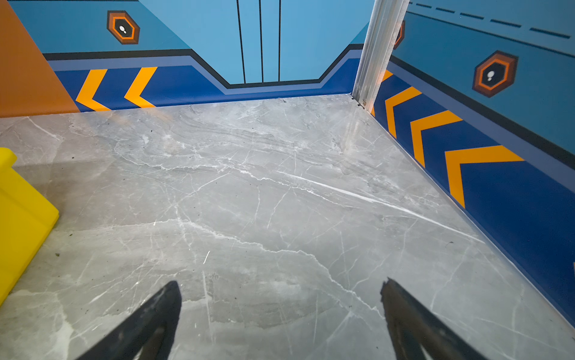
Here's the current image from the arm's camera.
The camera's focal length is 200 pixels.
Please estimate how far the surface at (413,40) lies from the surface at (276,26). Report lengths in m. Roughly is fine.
0.24 m.
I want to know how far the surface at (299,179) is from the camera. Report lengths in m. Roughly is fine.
0.26 m.
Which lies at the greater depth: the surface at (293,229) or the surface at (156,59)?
The surface at (156,59).
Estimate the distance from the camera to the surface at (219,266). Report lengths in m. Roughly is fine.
0.18 m.
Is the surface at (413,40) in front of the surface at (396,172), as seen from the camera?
No.
